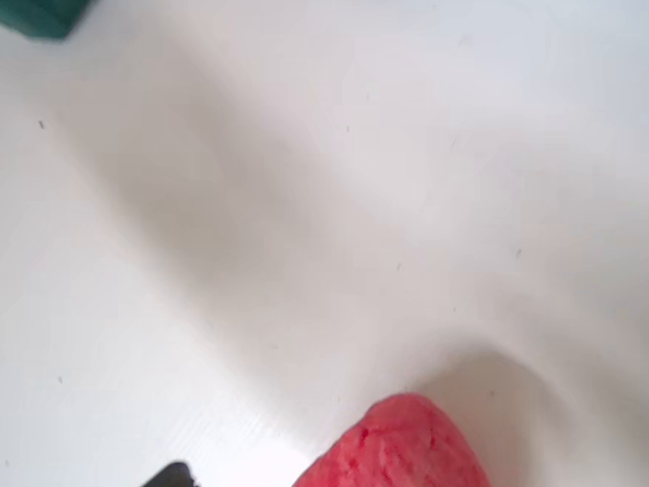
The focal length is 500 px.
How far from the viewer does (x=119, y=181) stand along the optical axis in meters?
0.322

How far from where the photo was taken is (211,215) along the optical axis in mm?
280

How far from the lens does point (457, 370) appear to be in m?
0.194

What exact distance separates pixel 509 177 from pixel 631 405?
0.095 meters

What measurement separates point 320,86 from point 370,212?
0.077 m

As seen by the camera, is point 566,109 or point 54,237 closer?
point 566,109

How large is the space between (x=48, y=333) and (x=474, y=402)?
0.778ft

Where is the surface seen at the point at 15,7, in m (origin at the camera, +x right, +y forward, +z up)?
(-0.196, 0.373, 0.146)

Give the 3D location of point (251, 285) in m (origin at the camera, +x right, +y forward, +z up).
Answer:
(-0.031, 0.255, -0.018)

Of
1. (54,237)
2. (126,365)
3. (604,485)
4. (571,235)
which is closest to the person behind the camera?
(604,485)

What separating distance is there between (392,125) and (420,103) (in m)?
0.017

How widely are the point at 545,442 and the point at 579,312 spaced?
1.80 inches

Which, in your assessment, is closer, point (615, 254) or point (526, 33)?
point (615, 254)

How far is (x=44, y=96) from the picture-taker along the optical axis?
1.258 feet

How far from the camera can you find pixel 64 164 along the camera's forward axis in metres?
0.351

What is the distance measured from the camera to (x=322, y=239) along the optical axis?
24.2 cm

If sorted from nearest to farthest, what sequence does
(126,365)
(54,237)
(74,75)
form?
1. (126,365)
2. (54,237)
3. (74,75)

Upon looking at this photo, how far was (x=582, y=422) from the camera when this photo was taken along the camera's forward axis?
6.59 inches

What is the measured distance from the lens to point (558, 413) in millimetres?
172

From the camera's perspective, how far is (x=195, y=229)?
0.282 m

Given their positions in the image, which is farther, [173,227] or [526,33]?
[173,227]

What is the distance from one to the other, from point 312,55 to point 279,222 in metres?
0.090

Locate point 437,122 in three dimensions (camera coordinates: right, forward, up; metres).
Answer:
(0.054, 0.227, 0.053)
